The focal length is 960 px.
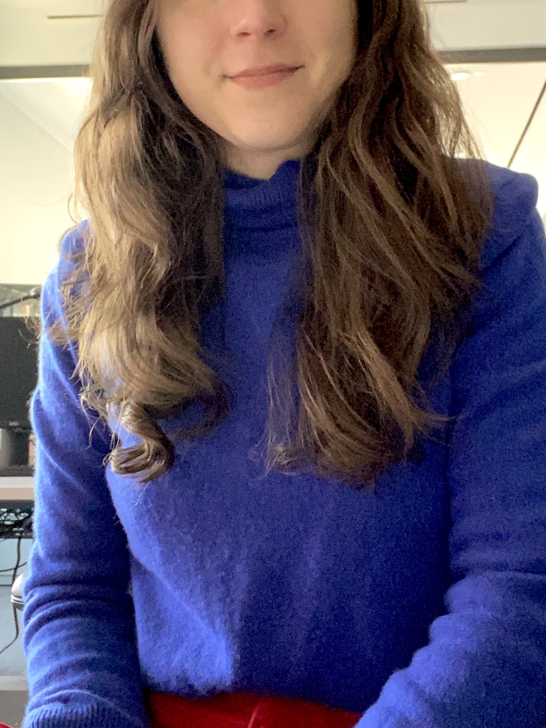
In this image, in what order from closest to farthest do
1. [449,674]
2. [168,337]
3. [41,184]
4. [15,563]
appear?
[449,674] < [168,337] < [15,563] < [41,184]

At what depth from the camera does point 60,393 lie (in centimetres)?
93

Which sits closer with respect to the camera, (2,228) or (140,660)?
(140,660)

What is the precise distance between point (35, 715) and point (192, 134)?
53cm

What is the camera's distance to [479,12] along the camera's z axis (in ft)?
14.5

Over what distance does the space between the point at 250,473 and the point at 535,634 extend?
0.25m

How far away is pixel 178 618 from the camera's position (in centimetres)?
84

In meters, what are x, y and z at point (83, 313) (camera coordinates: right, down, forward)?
(-0.18, -0.05, 0.92)

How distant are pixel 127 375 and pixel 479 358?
30 centimetres

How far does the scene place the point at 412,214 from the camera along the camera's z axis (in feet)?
2.71

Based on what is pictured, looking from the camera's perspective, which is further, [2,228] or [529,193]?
[2,228]

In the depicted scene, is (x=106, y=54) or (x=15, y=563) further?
(x=15, y=563)

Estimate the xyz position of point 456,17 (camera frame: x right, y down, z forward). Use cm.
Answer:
(88, -165, 443)

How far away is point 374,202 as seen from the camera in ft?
2.76

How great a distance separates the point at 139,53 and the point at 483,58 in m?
3.94

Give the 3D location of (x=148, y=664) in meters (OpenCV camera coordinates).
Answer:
(-0.11, 0.26, 0.85)

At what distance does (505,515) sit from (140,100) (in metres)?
0.53

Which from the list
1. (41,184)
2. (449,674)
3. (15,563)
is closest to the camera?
(449,674)

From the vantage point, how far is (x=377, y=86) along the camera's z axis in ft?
2.85

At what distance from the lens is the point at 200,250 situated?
889mm

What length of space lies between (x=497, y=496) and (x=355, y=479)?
0.11m

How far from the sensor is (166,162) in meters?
0.93

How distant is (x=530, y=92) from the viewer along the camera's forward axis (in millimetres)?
5158
